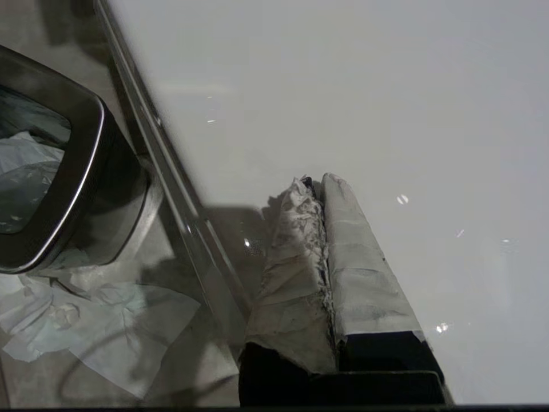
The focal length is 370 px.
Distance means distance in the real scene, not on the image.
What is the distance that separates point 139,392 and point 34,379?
0.147 metres

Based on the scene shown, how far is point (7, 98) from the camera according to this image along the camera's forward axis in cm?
37.6

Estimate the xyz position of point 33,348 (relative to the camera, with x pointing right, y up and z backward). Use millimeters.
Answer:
(-317, -188, -500)

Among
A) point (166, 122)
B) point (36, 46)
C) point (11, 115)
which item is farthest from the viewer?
point (36, 46)

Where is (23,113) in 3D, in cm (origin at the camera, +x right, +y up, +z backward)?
(-25.9, 9.5, -39.4)

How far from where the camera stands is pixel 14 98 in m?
0.371

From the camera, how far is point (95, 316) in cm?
52.5

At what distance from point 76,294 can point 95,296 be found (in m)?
0.023

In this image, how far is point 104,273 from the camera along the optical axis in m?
0.562

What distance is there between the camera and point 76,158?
1.040ft

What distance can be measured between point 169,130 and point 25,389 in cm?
54.9

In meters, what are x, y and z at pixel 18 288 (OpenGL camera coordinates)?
(-0.336, -0.109, -0.499)

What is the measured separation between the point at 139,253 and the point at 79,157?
0.999ft

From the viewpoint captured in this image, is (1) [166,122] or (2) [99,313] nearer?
(1) [166,122]

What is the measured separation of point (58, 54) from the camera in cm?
63.5

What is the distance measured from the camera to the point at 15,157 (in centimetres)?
40.9

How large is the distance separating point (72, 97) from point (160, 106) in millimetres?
197

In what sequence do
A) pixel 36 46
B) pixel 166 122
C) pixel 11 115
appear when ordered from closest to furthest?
pixel 166 122 < pixel 11 115 < pixel 36 46

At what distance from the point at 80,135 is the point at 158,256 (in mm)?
318

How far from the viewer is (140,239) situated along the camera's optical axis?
598 millimetres

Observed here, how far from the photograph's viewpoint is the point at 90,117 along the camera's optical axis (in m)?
0.326

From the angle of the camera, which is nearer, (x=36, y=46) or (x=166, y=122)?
(x=166, y=122)
